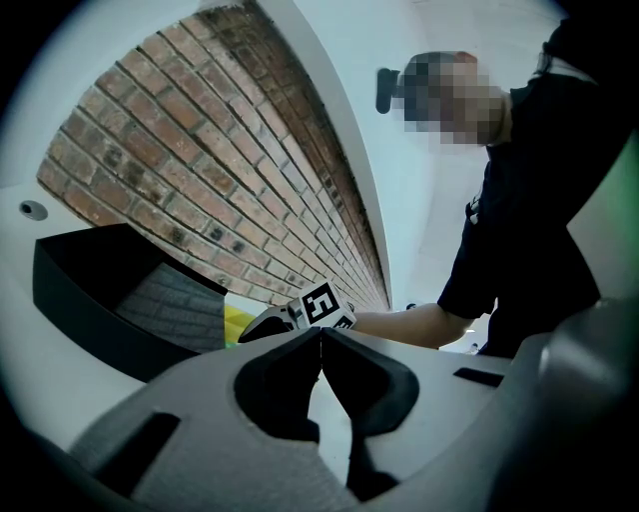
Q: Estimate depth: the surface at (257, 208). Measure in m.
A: 0.431
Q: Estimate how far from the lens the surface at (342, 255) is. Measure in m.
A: 0.915
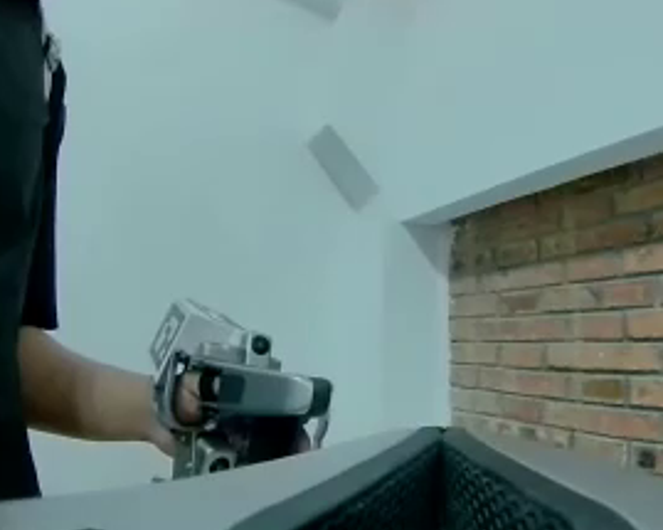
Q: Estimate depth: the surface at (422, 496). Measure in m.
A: 0.097
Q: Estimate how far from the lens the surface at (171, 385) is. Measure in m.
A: 0.290
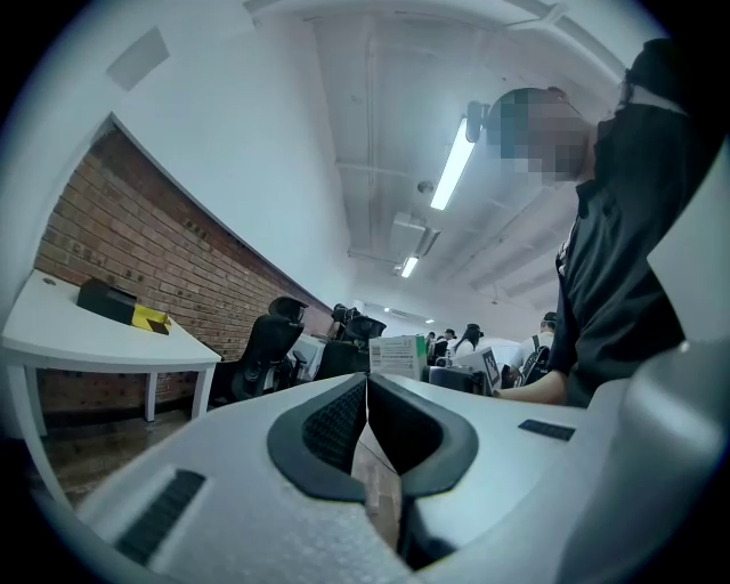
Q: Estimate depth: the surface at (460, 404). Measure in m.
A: 0.062
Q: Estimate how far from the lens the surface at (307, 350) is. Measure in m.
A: 2.138
